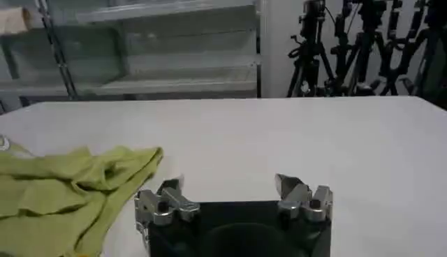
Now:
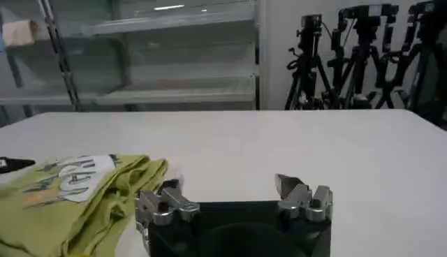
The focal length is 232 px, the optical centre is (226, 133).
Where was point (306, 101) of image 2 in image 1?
[308, 90]
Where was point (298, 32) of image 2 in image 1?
[300, 18]
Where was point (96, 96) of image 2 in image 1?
[94, 87]
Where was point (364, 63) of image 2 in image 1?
[369, 51]
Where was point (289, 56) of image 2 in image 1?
[291, 44]
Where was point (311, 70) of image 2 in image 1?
[314, 57]
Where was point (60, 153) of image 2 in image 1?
[54, 143]
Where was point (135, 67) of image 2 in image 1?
[134, 56]
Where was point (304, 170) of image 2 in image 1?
[309, 158]
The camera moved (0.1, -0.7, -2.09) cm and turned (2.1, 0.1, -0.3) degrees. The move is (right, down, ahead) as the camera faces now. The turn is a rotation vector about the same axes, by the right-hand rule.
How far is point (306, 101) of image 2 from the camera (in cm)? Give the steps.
Match in image 1: (308, 90)
Lens distortion: small
Without the rotation = (308, 90) rotated by (-2.1, -0.1, 0.3) degrees = (307, 99)
Shift in y = 99 - 101 = -2 px, too small to triangulate
Depth by eye: about 112.2 cm
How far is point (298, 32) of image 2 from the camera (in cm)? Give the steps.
Match in image 1: (300, 18)
Lens distortion: small
Without the rotation = (300, 18) rotated by (-2.1, -0.1, 0.3) degrees = (299, 29)
Shift in y = 29 - 32 = -3 px, too small to triangulate
Depth by eye: about 114.7 cm
